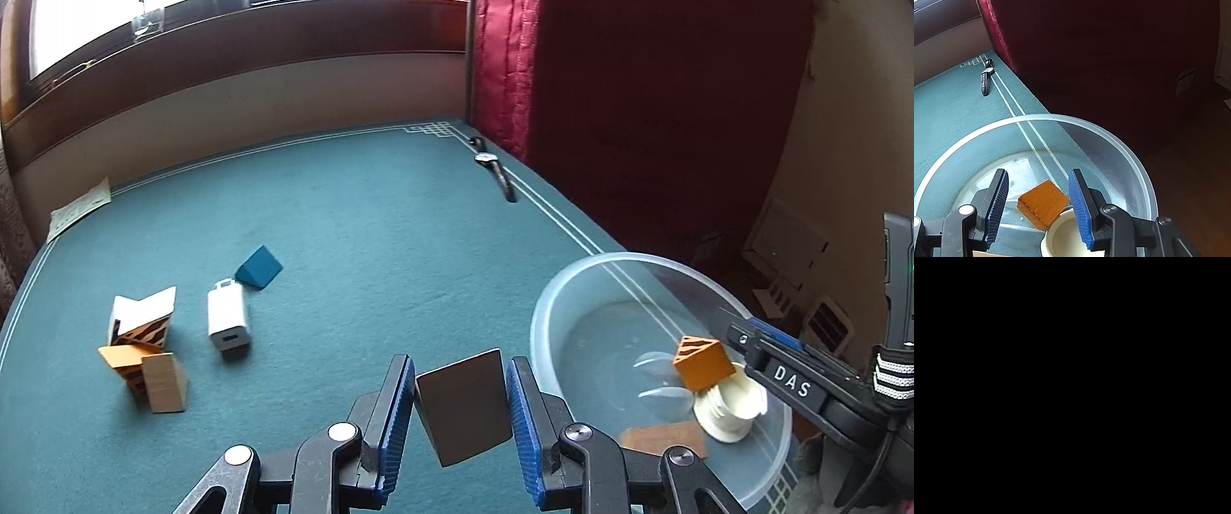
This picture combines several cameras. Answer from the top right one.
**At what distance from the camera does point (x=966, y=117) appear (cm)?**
Roughly 28.2 cm.

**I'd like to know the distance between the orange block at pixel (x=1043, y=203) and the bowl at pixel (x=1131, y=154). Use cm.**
roughly 8.6 cm

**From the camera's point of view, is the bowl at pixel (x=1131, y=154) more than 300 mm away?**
no

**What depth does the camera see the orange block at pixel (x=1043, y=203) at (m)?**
Somewhere near 0.133 m.

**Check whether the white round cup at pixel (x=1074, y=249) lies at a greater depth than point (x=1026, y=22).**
no

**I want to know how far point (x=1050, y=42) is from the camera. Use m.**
That's 0.419 m.

